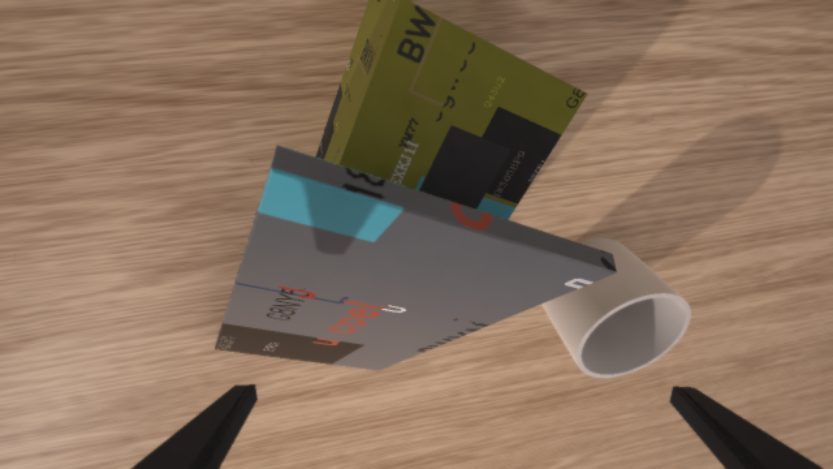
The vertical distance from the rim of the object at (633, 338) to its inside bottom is 0.040 m.
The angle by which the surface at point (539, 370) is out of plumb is 90°.
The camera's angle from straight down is 36°.
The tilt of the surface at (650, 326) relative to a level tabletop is 89°.
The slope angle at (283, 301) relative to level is 29°.
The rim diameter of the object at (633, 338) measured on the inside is 0.052 m.
